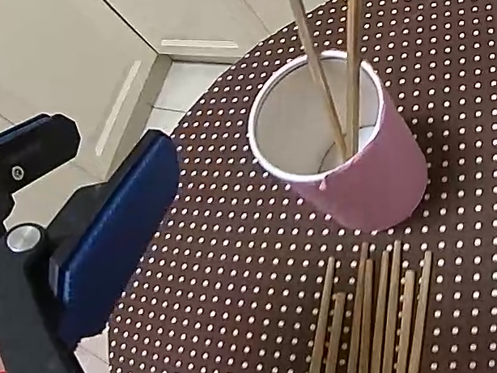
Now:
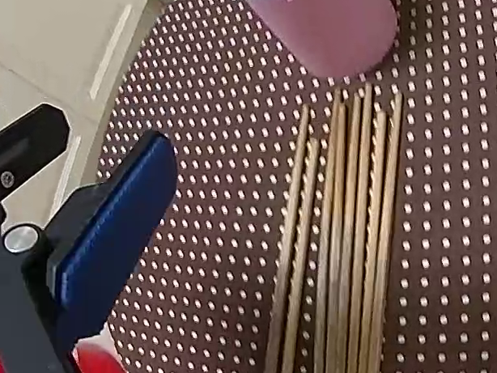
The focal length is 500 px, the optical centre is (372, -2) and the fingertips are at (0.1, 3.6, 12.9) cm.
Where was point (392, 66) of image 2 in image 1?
[422, 222]
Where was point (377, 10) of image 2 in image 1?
[409, 175]
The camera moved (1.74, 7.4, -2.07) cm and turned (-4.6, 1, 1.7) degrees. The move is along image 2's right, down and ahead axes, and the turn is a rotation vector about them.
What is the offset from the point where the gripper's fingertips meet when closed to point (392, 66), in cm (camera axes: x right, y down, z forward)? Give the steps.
Same point in image 1: (422, 222)
Lens distortion: too large to triangulate
Estimated depth ~ 33.4 cm
Right of the camera = (x - centre x) * depth / focal length = (392 - 372) * 33.4 / 500 = 1.3 cm
Down from the camera = (y - centre y) * depth / focal length = (66 - (-2)) * 33.4 / 500 = 4.5 cm
Offset = (right, down, depth) - fingertips = (1.3, 4.5, 33.4) - (0.1, 3.6, 12.9) = (1.2, 0.9, 20.5) cm
Between the fingers? no
